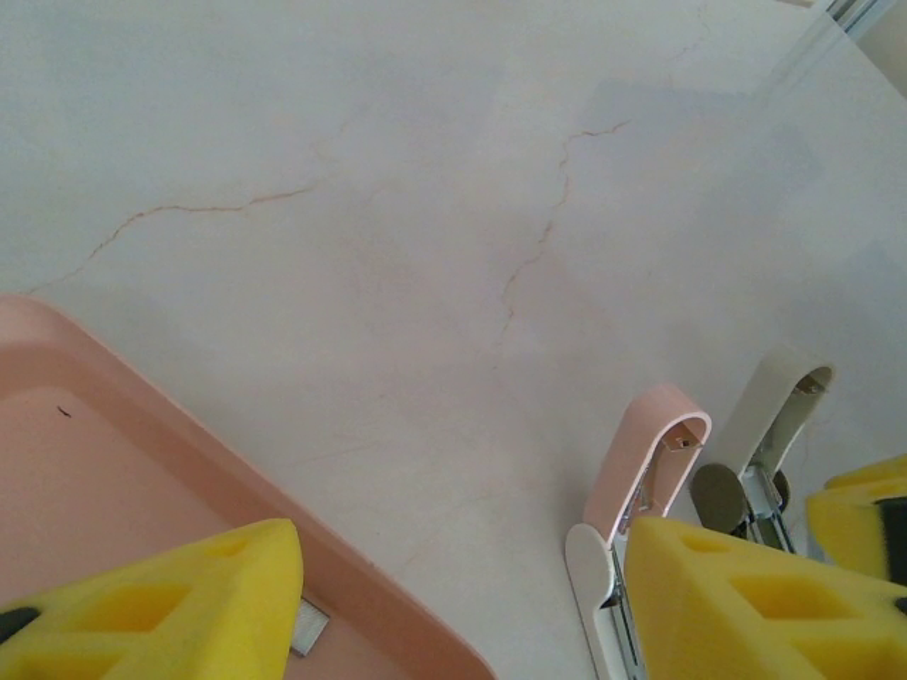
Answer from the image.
- What depth would a depth sensor at the camera report for the shallow pink tray at (114,468)?
A. 0.095 metres
B. 0.168 metres
- B
- I need to center on the shallow pink tray at (114,468). Shift left or right?
A. left
B. right
- A
